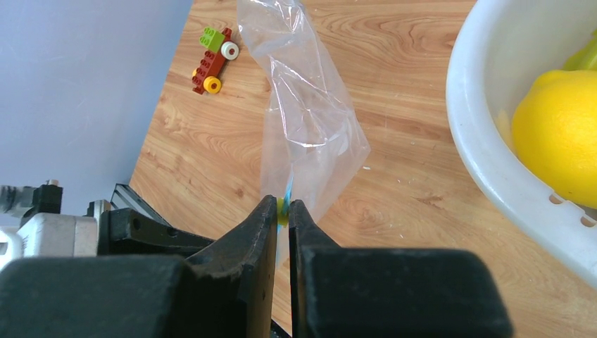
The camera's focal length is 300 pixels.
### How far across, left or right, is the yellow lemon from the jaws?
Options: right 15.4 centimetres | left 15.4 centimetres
right 15.4 centimetres

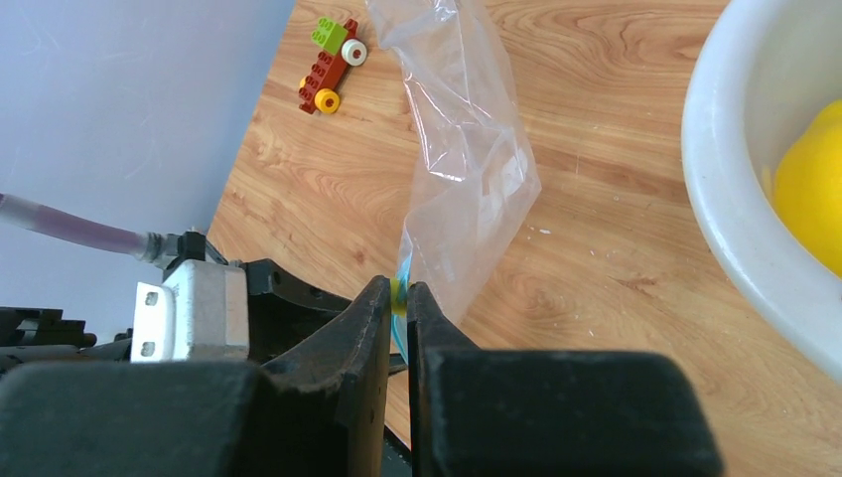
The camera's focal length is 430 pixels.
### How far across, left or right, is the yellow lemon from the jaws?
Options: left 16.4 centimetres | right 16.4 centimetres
right 16.4 centimetres

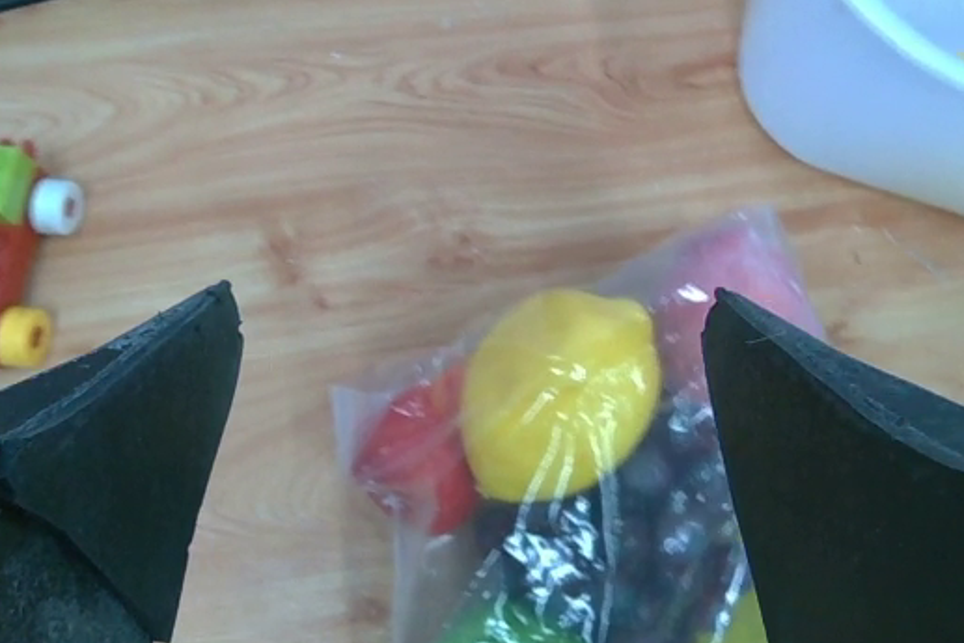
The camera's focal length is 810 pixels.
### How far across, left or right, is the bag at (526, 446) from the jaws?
right 1.8 centimetres

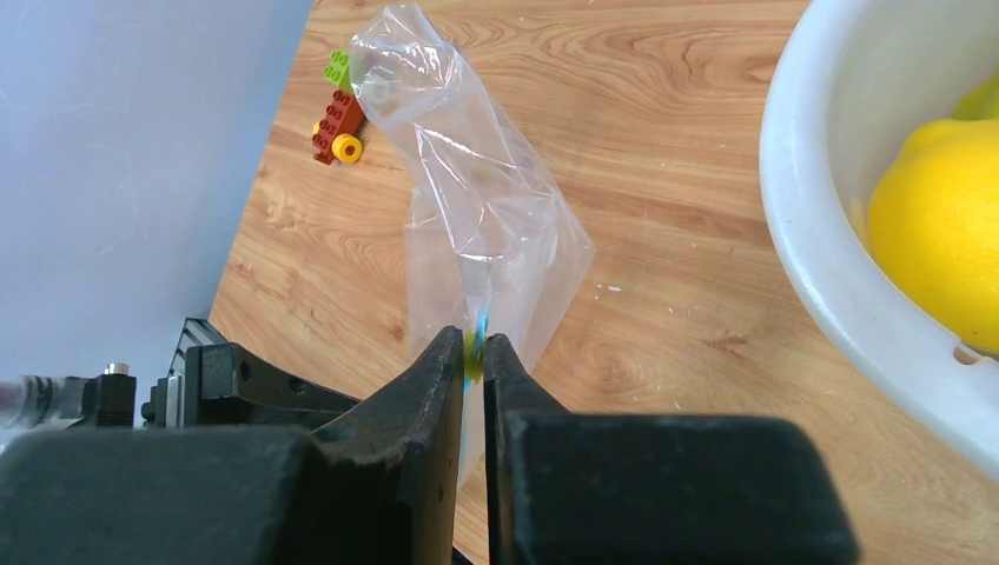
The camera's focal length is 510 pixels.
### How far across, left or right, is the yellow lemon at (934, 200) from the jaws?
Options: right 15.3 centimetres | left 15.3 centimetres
right 15.3 centimetres

